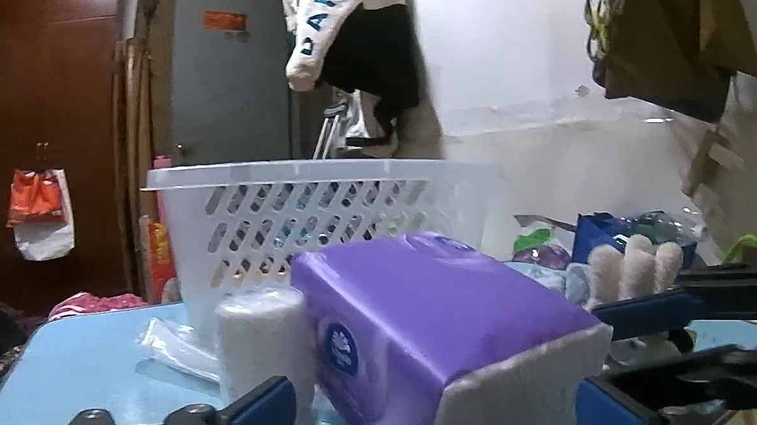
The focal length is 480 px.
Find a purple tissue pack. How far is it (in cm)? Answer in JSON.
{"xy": [452, 331], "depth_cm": 16.8}
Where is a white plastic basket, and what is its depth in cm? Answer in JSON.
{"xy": [318, 216], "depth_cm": 33.5}
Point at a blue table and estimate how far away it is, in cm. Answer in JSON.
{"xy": [49, 394], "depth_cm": 22.1}
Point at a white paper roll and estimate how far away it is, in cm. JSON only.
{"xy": [263, 349], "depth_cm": 18.4}
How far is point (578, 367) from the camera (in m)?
0.192
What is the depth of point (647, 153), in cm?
91.9
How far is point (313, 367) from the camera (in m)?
0.203
